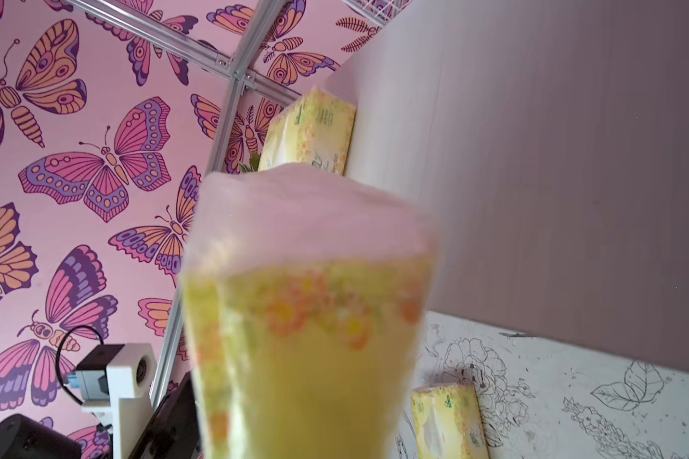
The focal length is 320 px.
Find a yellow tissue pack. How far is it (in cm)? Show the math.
Location: (445, 406)
Edges: (417, 448), (483, 437)
Size in the image = √((483 − 417)² + (448 − 437)²) = 67 px
Real size ≈ 9.6 cm
Distance from the camera = focal length × real size ÷ size in the image = 320 × 9.6 ÷ 67 = 45.9 cm
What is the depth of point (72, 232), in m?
0.637
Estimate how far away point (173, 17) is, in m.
0.646
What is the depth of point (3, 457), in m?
0.233
